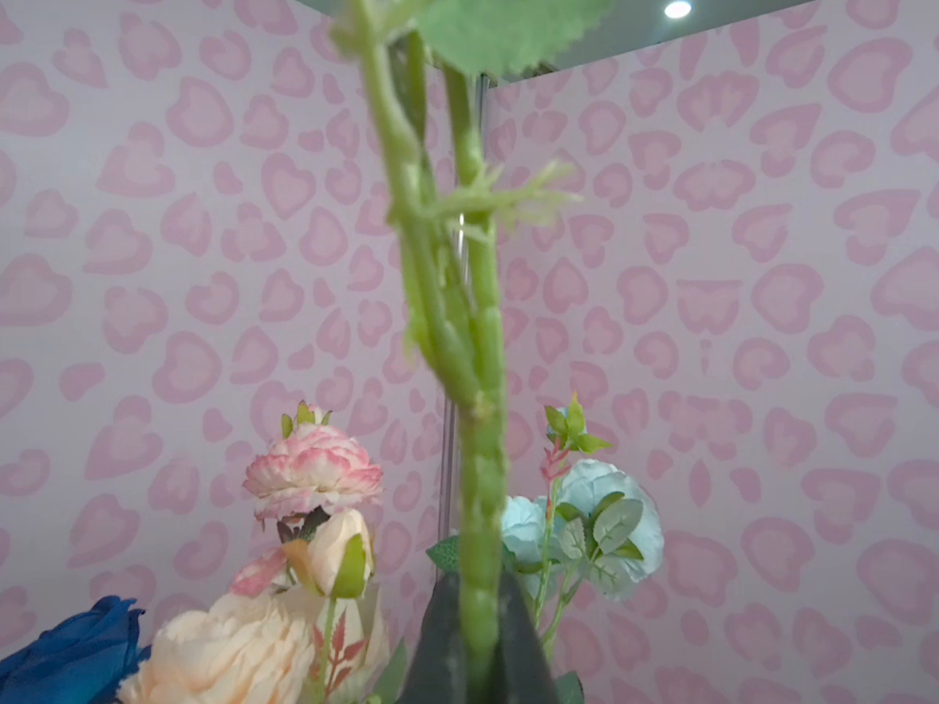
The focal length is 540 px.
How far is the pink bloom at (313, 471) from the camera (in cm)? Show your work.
Actual span: about 6.4 cm
Opposite edges: (255, 496), (364, 450)
Span in the image = sqrt((364 - 255)^2 + (496 - 450)^2) = 118 px
Distance from the camera = focal length * actual span / span in the image = 540 * 6.4 / 118 = 29.3 cm
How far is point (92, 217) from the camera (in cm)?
52.5
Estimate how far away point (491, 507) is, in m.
0.080
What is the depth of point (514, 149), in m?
0.850
